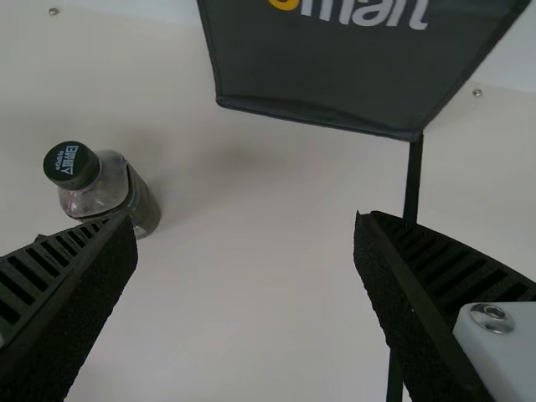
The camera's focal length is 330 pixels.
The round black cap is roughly 4.1 centimetres across.
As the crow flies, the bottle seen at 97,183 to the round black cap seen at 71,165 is 2.8 centimetres.
